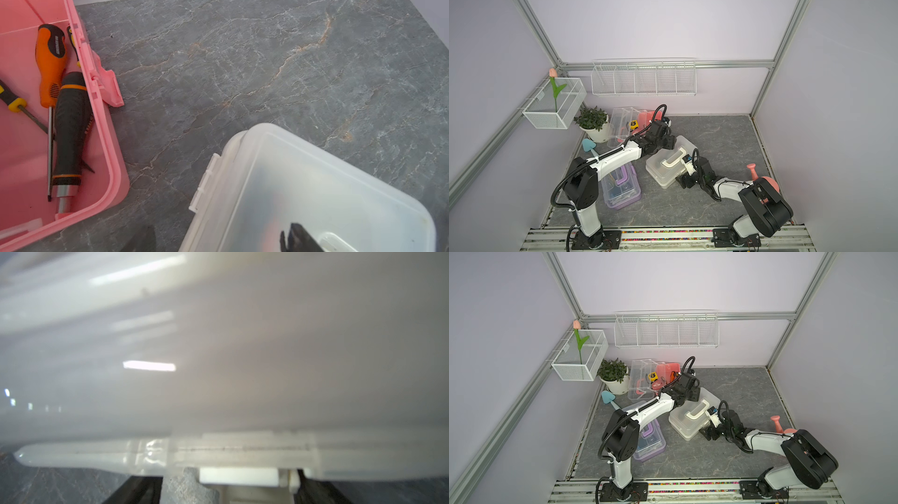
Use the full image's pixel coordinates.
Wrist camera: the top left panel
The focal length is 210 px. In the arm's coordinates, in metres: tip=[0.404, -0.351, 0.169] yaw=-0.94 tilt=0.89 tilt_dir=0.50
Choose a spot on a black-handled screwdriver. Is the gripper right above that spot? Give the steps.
Black-handled screwdriver: at (70, 130)
Going straight down, the gripper lands at: (195, 225)
Offset right in the picture ≈ -0.139 m
Offset up in the picture ≈ 0.088 m
Picture right, in the arm's axes = (cos(yaw), sin(yaw)) = (cos(-0.94), sin(-0.94)) = (0.590, -0.808)
Picture up, in the arm's axes = (-sin(yaw), cos(yaw)) = (0.808, 0.590)
Move = offset right × picture right + offset up × picture up = -0.139 × (0.590, -0.808) + 0.088 × (0.808, 0.590) = (-0.011, 0.164) m
Target = tip + move = (0.404, -0.351) + (-0.011, 0.164) = (0.393, -0.187) m
Distance to move = √((-0.011)² + 0.164²) = 0.164 m
Lined up (within 0.02 m)? 0.164 ≥ 0.02, so no
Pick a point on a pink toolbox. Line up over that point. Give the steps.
Pink toolbox: at (16, 146)
Going straight down, the gripper lands at: (195, 225)
Offset right in the picture ≈ -0.206 m
Offset up in the picture ≈ 0.077 m
Picture right, in the arm's axes = (cos(yaw), sin(yaw)) = (cos(-0.94), sin(-0.94)) = (0.590, -0.808)
Picture up, in the arm's axes = (-sin(yaw), cos(yaw)) = (0.808, 0.590)
Move = offset right × picture right + offset up × picture up = -0.206 × (0.590, -0.808) + 0.077 × (0.808, 0.590) = (-0.059, 0.212) m
Target = tip + move = (0.404, -0.351) + (-0.059, 0.212) = (0.345, -0.139) m
Distance to move = √((-0.059)² + 0.212²) = 0.220 m
Lined up already (within 0.02 m)? 0.220 ≥ 0.02, so no
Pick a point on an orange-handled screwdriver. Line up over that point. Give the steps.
Orange-handled screwdriver: at (51, 60)
Going straight down, the gripper lands at: (195, 225)
Offset right in the picture ≈ -0.180 m
Offset up in the picture ≈ 0.169 m
Picture right, in the arm's axes = (cos(yaw), sin(yaw)) = (cos(-0.94), sin(-0.94)) = (0.590, -0.808)
Picture up, in the arm's axes = (-sin(yaw), cos(yaw)) = (0.808, 0.590)
Move = offset right × picture right + offset up × picture up = -0.180 × (0.590, -0.808) + 0.169 × (0.808, 0.590) = (0.030, 0.245) m
Target = tip + move = (0.404, -0.351) + (0.030, 0.245) = (0.434, -0.106) m
Distance to move = √(0.030² + 0.245²) = 0.247 m
Lined up already (within 0.02 m)? 0.247 ≥ 0.02, so no
